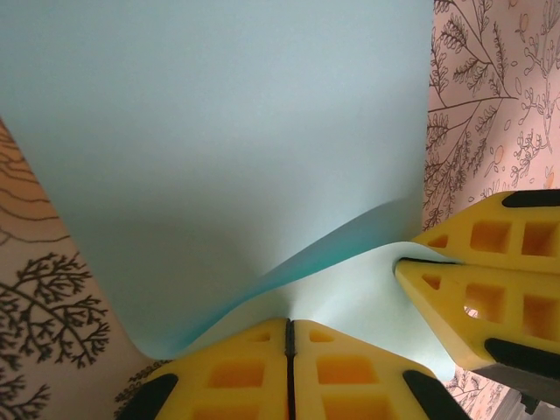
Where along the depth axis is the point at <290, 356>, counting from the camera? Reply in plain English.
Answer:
It's roughly 6.9 cm from the lens.
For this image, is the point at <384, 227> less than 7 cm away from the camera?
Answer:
No
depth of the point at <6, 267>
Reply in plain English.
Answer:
Roughly 5.2 cm from the viewpoint.
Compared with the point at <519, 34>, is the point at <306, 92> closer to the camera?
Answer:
Yes
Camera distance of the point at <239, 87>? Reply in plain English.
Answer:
I'd say 6.9 cm.
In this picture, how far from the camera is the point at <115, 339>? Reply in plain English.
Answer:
Looks like 6.5 cm.
